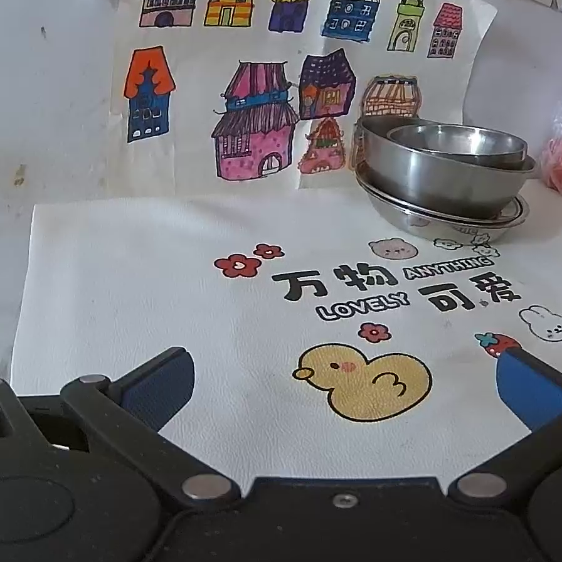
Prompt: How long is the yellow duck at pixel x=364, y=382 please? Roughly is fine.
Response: 7 centimetres

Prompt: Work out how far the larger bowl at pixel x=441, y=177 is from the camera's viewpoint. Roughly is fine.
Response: 36 centimetres

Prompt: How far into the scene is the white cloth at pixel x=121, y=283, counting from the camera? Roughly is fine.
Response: 28 centimetres

